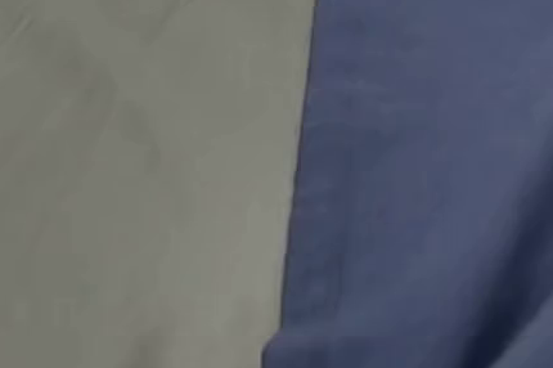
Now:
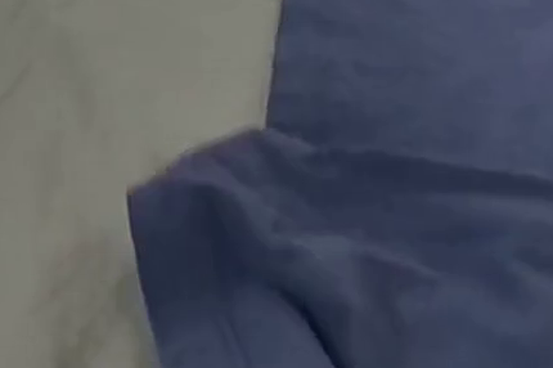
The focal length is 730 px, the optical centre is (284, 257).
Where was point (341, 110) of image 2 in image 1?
[363, 135]
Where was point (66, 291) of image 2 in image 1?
[144, 296]
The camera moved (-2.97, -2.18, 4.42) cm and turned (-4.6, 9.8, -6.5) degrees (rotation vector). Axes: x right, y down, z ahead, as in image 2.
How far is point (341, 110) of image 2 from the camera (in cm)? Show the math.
Same point in image 1: (363, 135)
Lens distortion: small
Corrected for the turn = (363, 135) rotated by (4.6, -9.8, 6.5) degrees = (255, 77)
Disparity in x = 255 - 341 = -86 px
Pixels from centre = 255 - 284 = -29 px
Depth = (focal length * move right - pixels from centre * move ahead) / disparity = (730 * (-2.97) - (-29) * 4.42) / (-86) = (-2168.1 - (-128.18)) / (-86) = -2039.92 / (-86) = 23.7 cm
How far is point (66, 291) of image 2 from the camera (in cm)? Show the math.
Same point in image 1: (144, 296)
Lens distortion: too large to triangulate
Depth: about 18.1 cm
